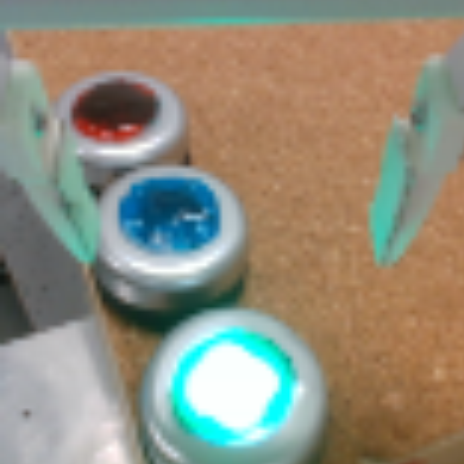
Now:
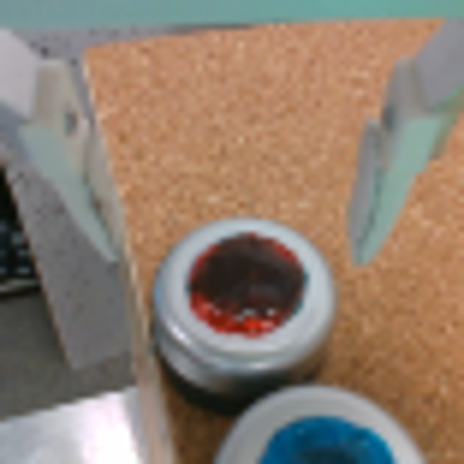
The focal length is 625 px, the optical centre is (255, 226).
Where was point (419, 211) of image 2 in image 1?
[268, 78]
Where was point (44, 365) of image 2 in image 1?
hidden
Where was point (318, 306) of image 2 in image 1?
[169, 121]
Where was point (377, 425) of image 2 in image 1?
[205, 182]
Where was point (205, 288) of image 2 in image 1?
[85, 113]
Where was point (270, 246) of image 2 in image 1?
[134, 86]
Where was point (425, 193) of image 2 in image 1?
[273, 66]
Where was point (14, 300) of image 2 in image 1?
out of view
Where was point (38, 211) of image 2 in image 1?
out of view
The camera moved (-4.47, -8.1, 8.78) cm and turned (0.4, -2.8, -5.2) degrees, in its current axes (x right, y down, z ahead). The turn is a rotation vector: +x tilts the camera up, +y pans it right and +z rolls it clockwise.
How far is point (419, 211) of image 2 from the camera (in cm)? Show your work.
Match in image 1: (268, 78)
Lens distortion: small
Without the rotation = (268, 78) rotated by (-0.4, 2.8, 5.2) degrees = (312, 85)
Shift in y = 85 − 211 = -126 px
Pixels from centre = 85 − 226 = -141 px
Depth = (focal length × move down − pixels from centre × move ahead) ÷ shift = (625 × (-8.1) − (-141) × 8.78) ÷ (-126) = (-5062.5 − (-1237.98)) ÷ (-126) = -3824.52 ÷ (-126) = 30.4 cm
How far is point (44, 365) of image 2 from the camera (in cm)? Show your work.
Match in image 1: hidden, so can't triangulate
Depth ≈ 165.2 cm
